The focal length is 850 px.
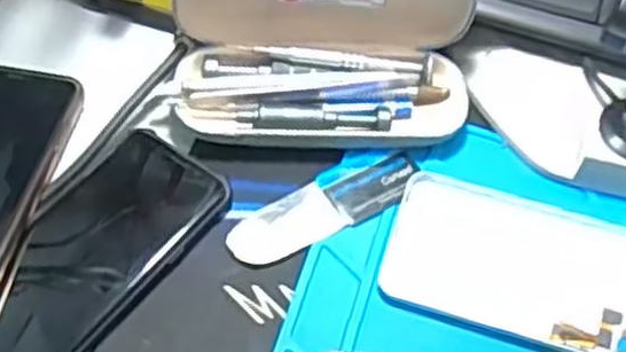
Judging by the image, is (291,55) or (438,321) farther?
(291,55)

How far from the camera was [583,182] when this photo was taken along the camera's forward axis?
0.455m

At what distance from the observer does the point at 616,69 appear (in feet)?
1.531

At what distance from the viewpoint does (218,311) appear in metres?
0.409

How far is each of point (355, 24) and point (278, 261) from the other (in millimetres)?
145

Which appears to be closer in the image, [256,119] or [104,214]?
[256,119]

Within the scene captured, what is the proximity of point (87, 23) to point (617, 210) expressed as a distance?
327 mm

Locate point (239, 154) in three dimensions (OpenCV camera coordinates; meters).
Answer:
(-0.041, -0.012, 0.472)

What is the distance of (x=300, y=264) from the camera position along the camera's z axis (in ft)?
1.403

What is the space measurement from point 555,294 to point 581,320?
18 mm

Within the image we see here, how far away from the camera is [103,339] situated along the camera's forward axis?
0.397 metres

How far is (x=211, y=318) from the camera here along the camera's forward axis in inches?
16.02

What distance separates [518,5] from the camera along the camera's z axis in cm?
47.2

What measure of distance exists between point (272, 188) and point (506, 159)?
0.131m

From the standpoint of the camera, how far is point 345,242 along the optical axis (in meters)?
0.435

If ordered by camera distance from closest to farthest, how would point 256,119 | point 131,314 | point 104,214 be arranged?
point 131,314
point 256,119
point 104,214

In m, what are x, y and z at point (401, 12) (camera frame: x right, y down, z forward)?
(0.049, -0.091, 0.475)

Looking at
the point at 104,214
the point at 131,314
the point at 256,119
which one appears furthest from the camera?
the point at 104,214

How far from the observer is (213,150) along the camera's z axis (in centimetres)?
46.9

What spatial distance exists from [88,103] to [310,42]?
0.130 metres

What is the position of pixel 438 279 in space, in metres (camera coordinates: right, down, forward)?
(0.063, 0.052, 0.425)

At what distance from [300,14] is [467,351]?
204mm

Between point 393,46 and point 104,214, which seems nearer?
point 393,46
